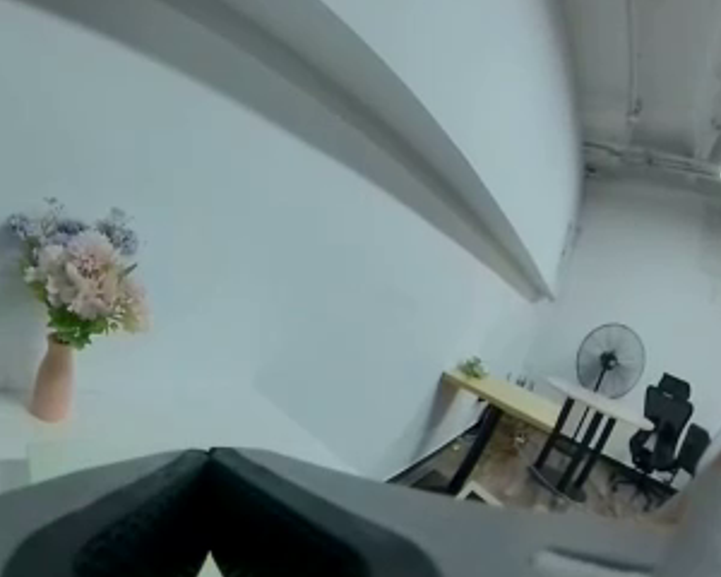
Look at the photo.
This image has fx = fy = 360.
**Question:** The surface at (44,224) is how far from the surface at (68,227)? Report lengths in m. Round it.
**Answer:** 0.04 m

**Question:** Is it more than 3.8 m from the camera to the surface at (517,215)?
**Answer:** No

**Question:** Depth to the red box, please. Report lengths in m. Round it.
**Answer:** Not found

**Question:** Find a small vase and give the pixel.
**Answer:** (54,383)

